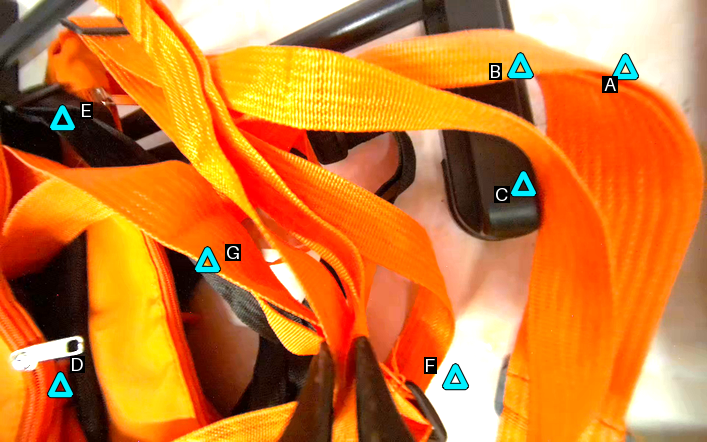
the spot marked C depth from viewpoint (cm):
9.7
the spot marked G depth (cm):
10.2
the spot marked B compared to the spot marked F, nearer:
spot marked B
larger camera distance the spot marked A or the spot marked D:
spot marked D
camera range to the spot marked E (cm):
14.6
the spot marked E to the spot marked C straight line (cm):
24.6
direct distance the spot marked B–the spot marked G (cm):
13.3
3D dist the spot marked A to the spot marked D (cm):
35.1
